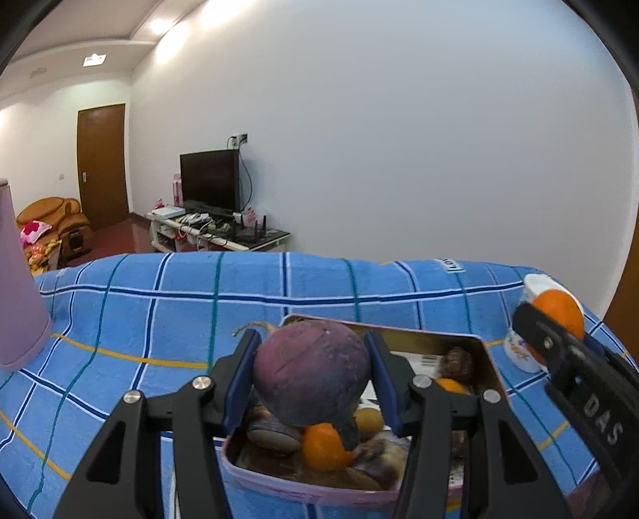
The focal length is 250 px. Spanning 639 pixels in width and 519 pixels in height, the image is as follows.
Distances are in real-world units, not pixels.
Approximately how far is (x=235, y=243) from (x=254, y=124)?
2.777 feet

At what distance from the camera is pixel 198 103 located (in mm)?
1686

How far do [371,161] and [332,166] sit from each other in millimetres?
230

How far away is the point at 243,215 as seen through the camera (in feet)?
4.953

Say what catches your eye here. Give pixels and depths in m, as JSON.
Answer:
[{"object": "round purple fruit", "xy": [311, 372], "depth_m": 0.079}, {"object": "open tin box", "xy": [486, 355], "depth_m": 0.180}]

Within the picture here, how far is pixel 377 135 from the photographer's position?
43.50 inches

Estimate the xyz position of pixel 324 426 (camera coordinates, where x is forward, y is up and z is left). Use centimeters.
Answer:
(13.5, -10.9, -0.4)

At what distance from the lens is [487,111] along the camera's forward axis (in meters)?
0.773

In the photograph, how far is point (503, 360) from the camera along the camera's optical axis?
0.225m

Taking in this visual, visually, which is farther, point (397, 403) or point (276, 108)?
point (276, 108)

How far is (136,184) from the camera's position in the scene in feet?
9.452

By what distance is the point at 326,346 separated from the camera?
86 mm

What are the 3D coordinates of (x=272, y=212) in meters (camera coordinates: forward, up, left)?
(1.607, 0.316, 0.309)

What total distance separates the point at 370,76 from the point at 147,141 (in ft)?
9.515

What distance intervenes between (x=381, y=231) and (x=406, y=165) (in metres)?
0.367

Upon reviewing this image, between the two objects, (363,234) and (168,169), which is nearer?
(363,234)

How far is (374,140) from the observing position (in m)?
1.125

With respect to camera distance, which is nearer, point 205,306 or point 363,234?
point 205,306
